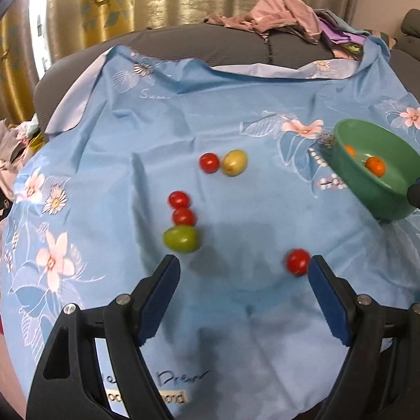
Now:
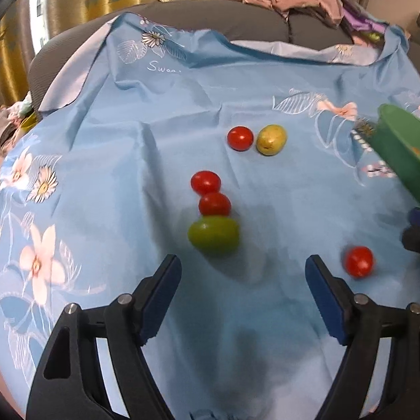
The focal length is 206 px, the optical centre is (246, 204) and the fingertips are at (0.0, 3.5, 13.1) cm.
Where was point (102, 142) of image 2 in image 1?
[102, 167]
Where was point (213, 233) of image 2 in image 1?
[182, 239]
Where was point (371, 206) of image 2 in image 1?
[320, 215]
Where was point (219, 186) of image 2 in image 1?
[189, 203]
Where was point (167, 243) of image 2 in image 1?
[148, 245]
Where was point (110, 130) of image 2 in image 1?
[108, 157]
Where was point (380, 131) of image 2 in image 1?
[337, 147]
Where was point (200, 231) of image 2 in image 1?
[172, 237]
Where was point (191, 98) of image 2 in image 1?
[171, 129]
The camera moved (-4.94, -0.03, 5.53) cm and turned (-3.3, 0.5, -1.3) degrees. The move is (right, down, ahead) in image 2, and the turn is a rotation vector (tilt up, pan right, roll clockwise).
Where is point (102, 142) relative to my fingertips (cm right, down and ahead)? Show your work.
Same point in image 1: (102, 167)
Lens distortion: too large to triangulate
Depth ≈ 21.0 cm
Right of the camera ≈ -18.6 cm
Down from the camera ≈ -8.0 cm
From the fingertips = (right, down, depth) - fingertips = (-18.6, -8.0, 21.0) - (0.0, 3.5, 13.1) = (-18.6, -11.5, 7.9) cm
Would the fingertips close on that exact spot? no
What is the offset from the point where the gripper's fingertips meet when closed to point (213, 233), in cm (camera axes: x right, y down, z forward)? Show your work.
Same point in image 1: (182, 239)
Lens distortion: too large to triangulate
Depth ≈ 15.4 cm
Right of the camera = (x - centre x) × depth / focal length = (213 - 246) × 15.4 / 206 = -2.5 cm
Down from the camera = (y - centre y) × depth / focal length = (233 - 204) × 15.4 / 206 = 2.2 cm
From the fingertips = (right, down, depth) - fingertips = (-2.5, 2.2, 15.4) - (0.0, 3.5, 13.1) = (-2.5, -1.3, 2.3) cm
Would the fingertips close on that exact spot? no
